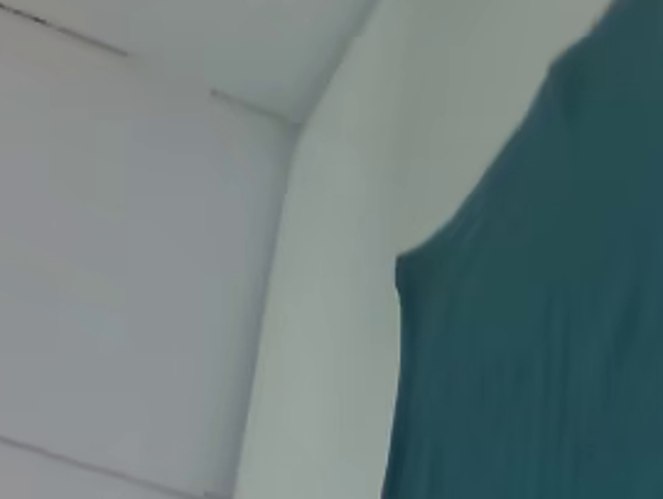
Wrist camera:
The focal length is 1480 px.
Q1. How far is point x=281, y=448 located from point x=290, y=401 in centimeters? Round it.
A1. ~3 centimetres

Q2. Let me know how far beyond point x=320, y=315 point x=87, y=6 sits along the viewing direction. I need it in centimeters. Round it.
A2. ~25 centimetres

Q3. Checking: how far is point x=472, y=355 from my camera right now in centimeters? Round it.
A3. ~72 centimetres

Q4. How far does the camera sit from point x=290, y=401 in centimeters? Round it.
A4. ~105 centimetres

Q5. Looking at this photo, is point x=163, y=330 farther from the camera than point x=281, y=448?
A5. yes

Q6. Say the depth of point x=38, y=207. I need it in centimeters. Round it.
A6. ~123 centimetres

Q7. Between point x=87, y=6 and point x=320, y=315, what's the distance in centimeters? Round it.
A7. ~41 centimetres

